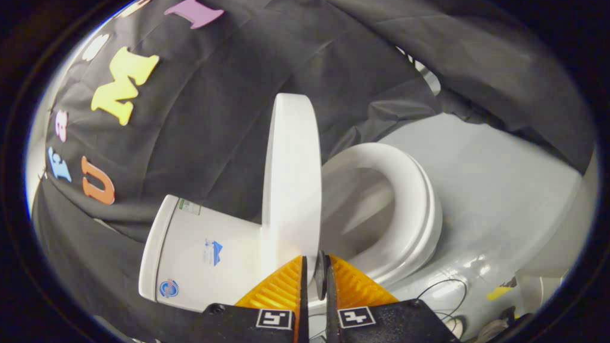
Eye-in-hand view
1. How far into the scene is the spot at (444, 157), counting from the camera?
Roughly 62.1 cm.
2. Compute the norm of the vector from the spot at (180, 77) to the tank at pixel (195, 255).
About 83.1 cm apart.
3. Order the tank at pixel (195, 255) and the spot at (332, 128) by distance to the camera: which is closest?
The tank at pixel (195, 255) is closest.
